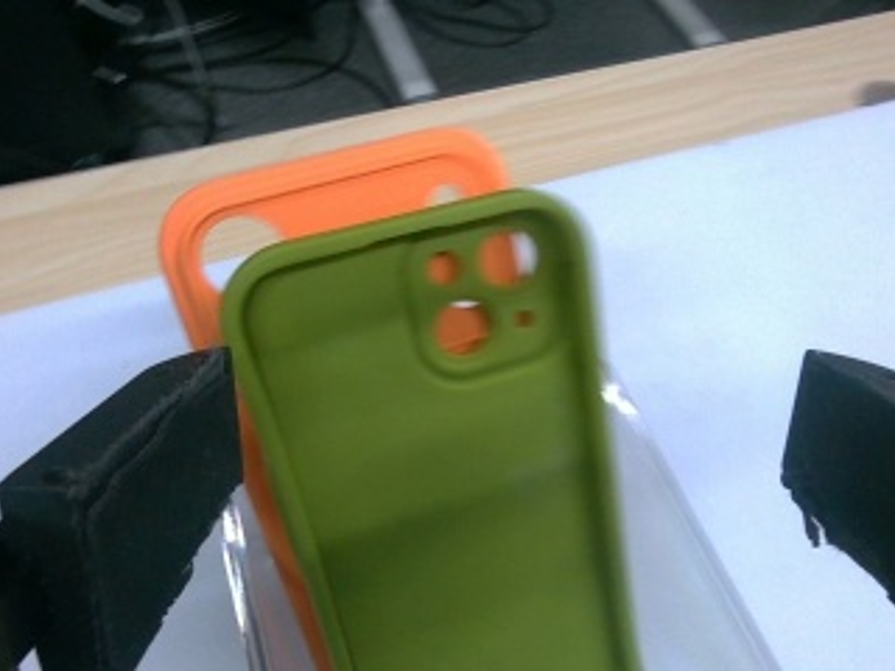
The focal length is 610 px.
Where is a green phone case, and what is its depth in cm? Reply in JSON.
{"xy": [426, 490], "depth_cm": 14.2}
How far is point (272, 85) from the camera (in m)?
1.41
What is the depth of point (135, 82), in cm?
138.2
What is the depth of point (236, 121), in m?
1.34
